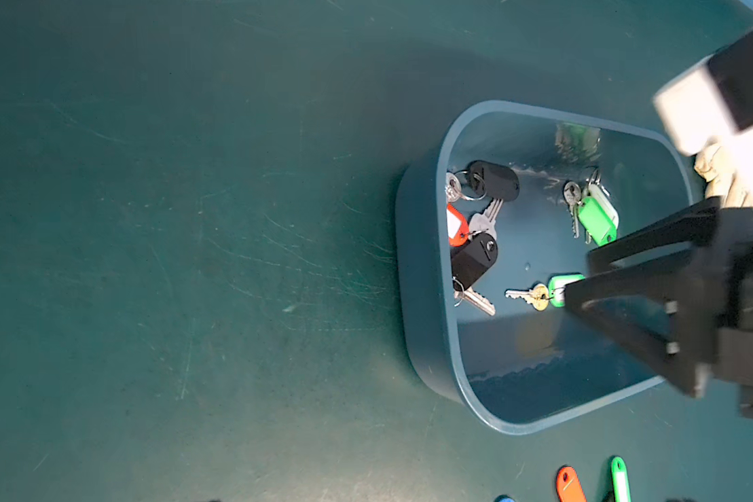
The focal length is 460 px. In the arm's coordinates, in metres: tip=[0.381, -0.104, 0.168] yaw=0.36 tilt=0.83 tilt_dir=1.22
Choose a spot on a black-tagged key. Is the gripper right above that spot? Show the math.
Black-tagged key: pixel (494, 181)
Spot straight below the gripper: (258, 385)
Error right in the picture ≈ 0.148 m
Error up in the picture ≈ 0.113 m
Picture right, in the arm's axes = (cos(yaw), sin(yaw)) = (cos(0.36), sin(0.36)) = (0.936, 0.352)
Picture up, in the arm's axes = (-sin(yaw), cos(yaw)) = (-0.352, 0.936)
Move = error right × picture right + error up × picture up = 0.148 × (0.936, 0.352) + 0.113 × (-0.352, 0.936) = (0.099, 0.158) m
Target = tip + move = (0.381, -0.104) + (0.099, 0.158) = (0.480, 0.054) m
Length of the move = √(0.099² + 0.158²) = 0.186 m
Lined up (within 0.02 m)? 0.186 ≥ 0.02, so no
